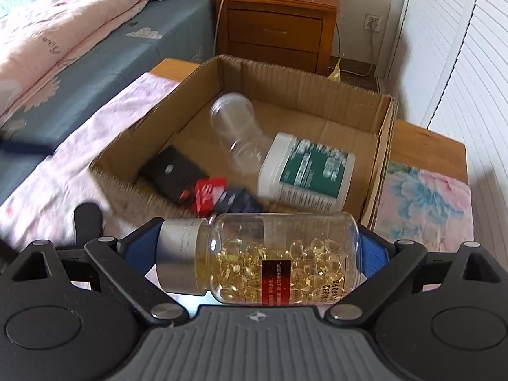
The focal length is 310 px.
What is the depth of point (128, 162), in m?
0.31
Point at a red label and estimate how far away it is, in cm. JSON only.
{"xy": [275, 271], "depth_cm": 10.7}
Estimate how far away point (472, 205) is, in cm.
46.0
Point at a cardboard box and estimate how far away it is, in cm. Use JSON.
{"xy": [345, 117], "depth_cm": 39.2}
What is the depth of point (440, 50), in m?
0.75
